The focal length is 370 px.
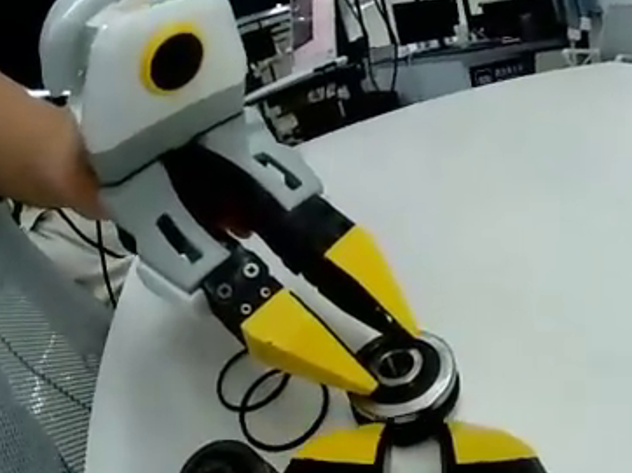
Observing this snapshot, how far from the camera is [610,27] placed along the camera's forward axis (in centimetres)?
140.1

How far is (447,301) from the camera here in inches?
6.73

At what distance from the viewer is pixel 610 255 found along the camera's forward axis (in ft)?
0.482

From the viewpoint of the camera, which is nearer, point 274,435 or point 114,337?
point 274,435

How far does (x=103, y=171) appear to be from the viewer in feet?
0.431

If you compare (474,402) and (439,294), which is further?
(439,294)

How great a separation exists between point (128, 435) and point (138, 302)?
15.8cm

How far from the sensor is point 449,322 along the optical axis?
15.8 cm

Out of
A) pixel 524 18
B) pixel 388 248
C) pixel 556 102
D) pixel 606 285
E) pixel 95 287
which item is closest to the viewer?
pixel 606 285

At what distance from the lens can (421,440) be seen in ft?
0.369

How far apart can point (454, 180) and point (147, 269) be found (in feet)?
0.814

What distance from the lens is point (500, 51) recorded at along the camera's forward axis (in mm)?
1711

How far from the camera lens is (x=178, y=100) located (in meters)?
0.132

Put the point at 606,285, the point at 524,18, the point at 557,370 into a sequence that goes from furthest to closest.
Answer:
the point at 524,18
the point at 606,285
the point at 557,370

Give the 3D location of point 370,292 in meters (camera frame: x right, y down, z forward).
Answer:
(0.020, 0.020, 0.133)

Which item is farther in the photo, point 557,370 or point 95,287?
point 95,287

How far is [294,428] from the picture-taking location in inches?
5.44

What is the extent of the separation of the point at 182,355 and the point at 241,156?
0.429 feet

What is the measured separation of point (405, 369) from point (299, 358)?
3.9cm

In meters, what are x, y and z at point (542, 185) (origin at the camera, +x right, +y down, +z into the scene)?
(0.166, -0.040, 0.236)

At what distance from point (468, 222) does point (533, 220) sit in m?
0.043

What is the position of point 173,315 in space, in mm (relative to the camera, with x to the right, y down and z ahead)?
(-110, 57, 262)

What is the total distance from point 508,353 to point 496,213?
0.122 m
